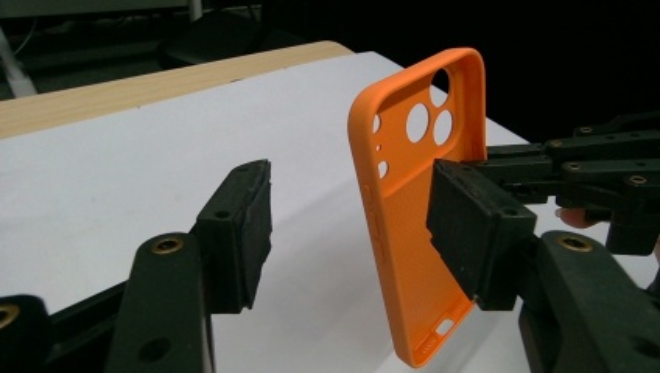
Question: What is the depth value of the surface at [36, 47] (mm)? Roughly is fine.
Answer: Approx. 1512 millimetres.

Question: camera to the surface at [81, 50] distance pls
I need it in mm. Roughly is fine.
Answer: Approx. 1569 millimetres.

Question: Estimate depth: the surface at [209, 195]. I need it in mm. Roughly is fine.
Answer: Approx. 298 millimetres.

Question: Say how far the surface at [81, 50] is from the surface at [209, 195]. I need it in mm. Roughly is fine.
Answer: Approx. 1775 millimetres.

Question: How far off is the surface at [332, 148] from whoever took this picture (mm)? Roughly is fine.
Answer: Approx. 377 millimetres.

